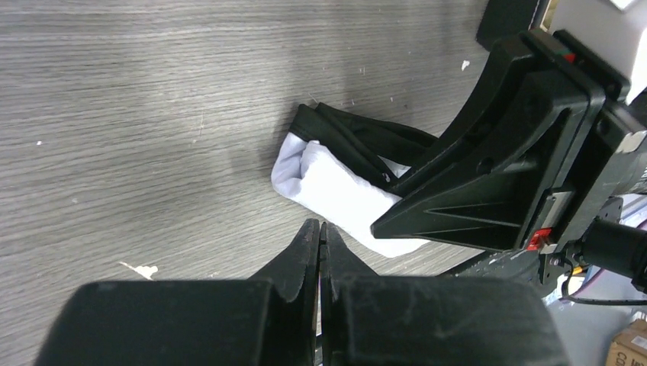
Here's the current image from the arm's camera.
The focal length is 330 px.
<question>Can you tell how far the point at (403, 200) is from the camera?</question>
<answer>Roughly 7 in.</answer>
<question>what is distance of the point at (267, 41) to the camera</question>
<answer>Roughly 7 in.</answer>
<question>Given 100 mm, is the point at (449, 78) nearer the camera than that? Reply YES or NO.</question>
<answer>NO.</answer>
